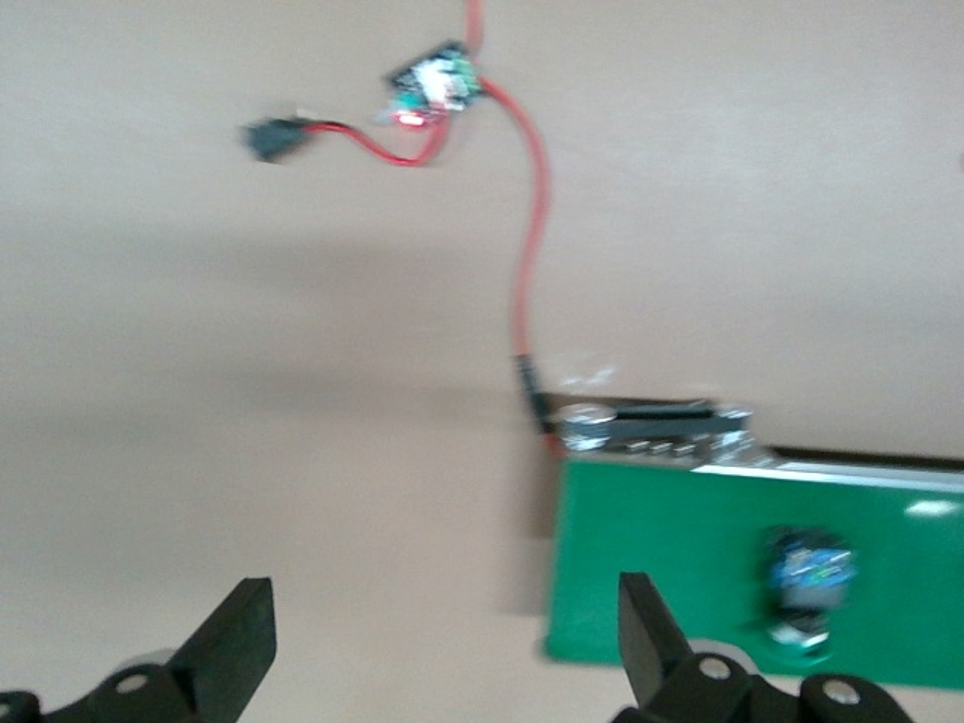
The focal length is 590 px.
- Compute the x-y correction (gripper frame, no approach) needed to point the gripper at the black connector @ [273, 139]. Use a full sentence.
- For the TCP to aim directly at the black connector @ [273, 139], the required in-plane correction is 4.8 inches to the left and 7.3 inches up.
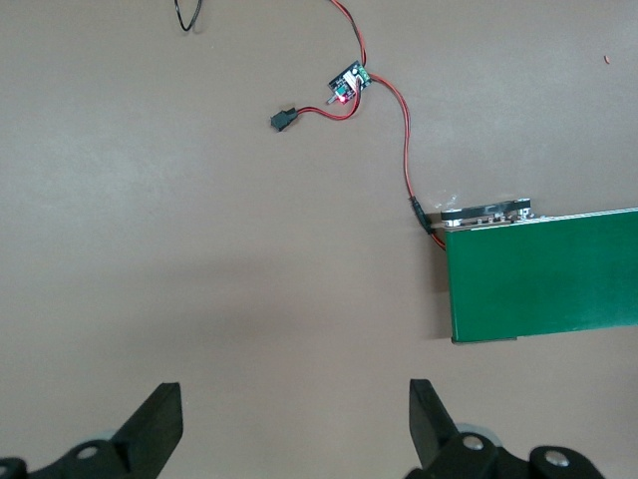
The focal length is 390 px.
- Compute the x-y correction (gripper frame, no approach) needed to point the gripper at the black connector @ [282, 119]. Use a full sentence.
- For the TCP to aim directly at the black connector @ [282, 119], the required in-plane correction is 1.8 inches to the left and 7.9 inches up.
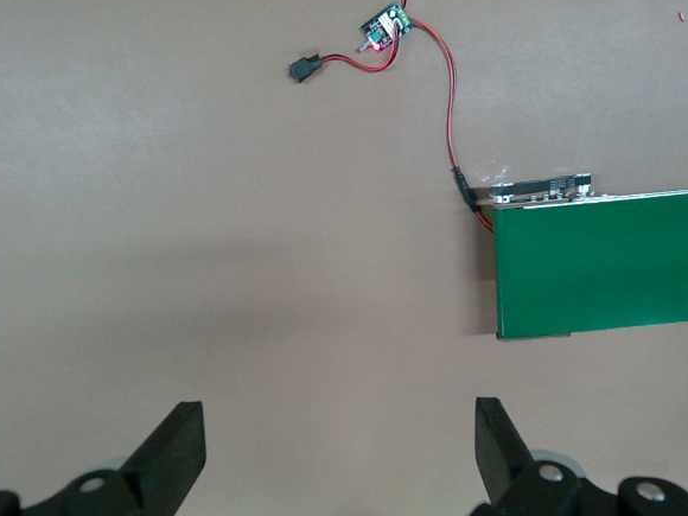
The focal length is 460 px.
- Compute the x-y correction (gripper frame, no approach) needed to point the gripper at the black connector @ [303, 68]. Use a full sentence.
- For the TCP to aim directly at the black connector @ [303, 68], the required in-plane correction is 2.7 inches to the left and 8.7 inches up.
